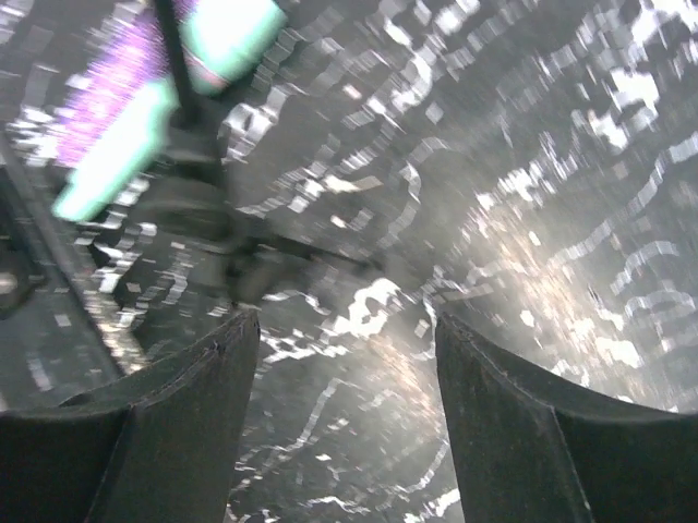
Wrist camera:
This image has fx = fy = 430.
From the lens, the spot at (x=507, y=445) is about 8.2 centimetres away.
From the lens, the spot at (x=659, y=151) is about 24.0 centimetres away.
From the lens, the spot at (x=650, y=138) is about 24.2 centimetres away.
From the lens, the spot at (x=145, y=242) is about 34.3 centimetres away.
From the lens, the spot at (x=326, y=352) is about 29.7 centimetres away.
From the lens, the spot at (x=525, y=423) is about 7.4 centimetres away.
